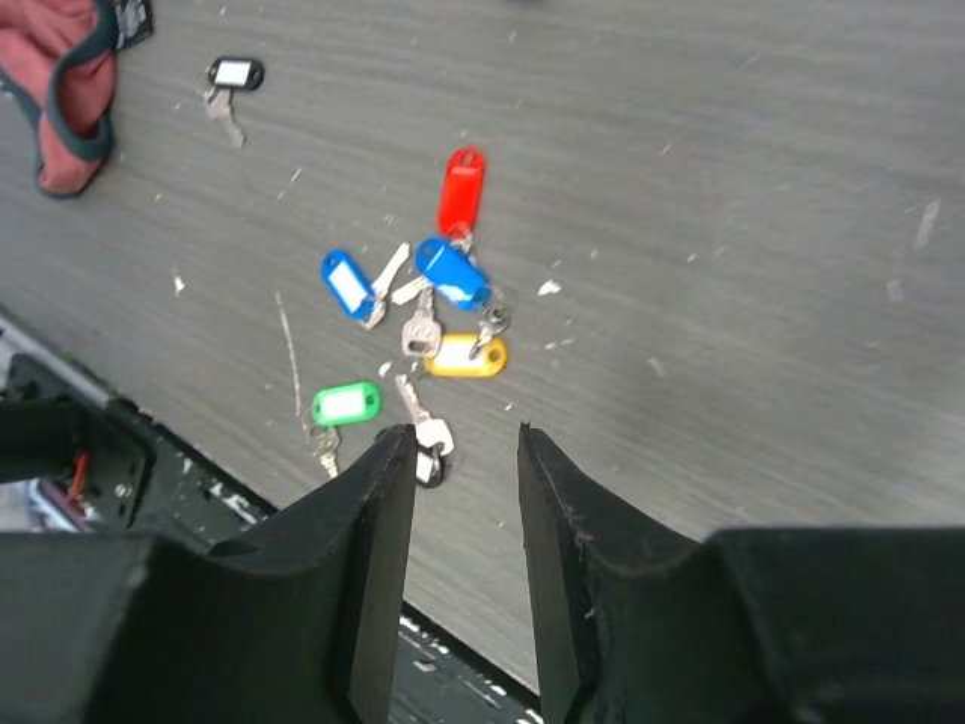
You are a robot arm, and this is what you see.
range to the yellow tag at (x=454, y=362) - 31 cm.
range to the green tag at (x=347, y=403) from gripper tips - 21 cm.
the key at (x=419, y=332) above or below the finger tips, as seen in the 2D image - Above.
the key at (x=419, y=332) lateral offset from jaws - 3 cm to the left.
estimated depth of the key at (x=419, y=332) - 32 cm.
